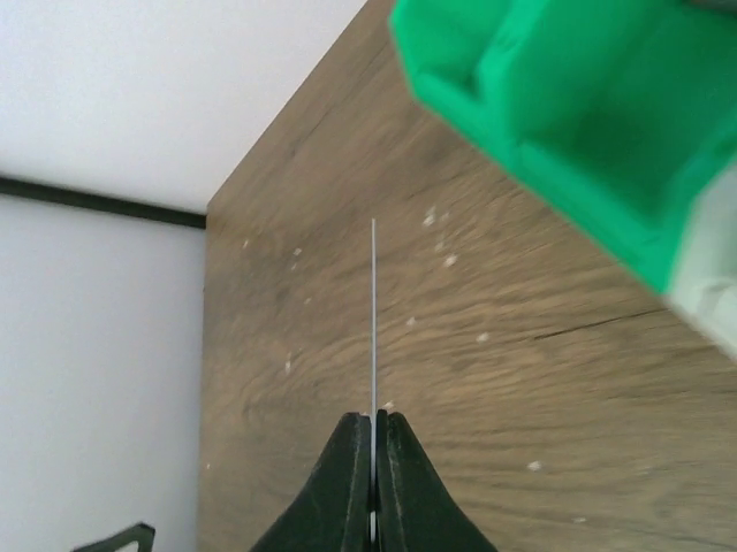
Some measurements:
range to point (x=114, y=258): 0.84 m.
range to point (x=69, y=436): 0.72 m.
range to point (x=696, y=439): 0.20 m.
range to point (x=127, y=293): 0.84 m.
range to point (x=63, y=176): 0.77 m.
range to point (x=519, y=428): 0.28 m.
